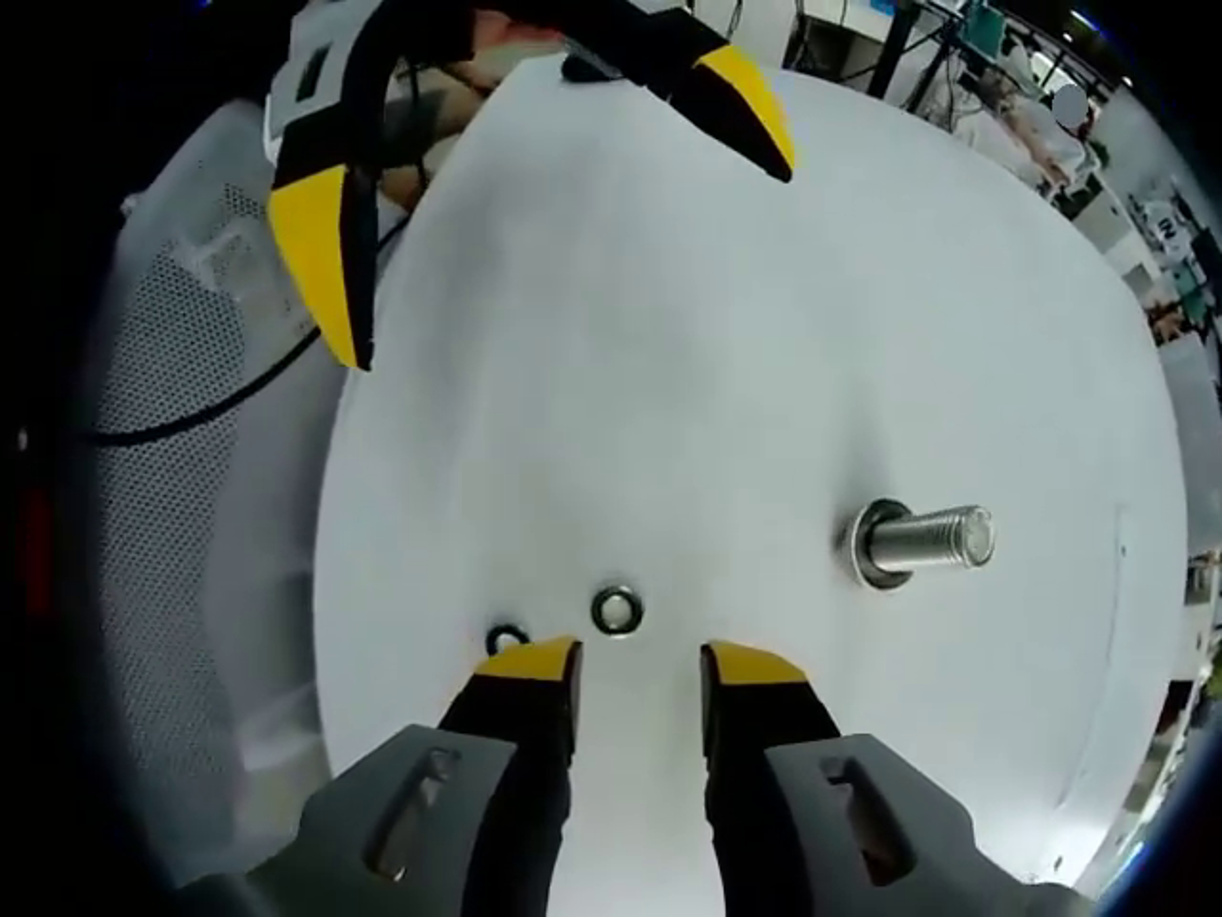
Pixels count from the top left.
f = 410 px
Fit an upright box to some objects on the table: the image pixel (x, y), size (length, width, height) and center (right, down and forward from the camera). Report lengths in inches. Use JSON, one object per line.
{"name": "silver metal bolt", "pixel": [886, 541], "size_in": [1.3, 1.0, 2.6], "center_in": [3.9, 1.1, 4.3]}

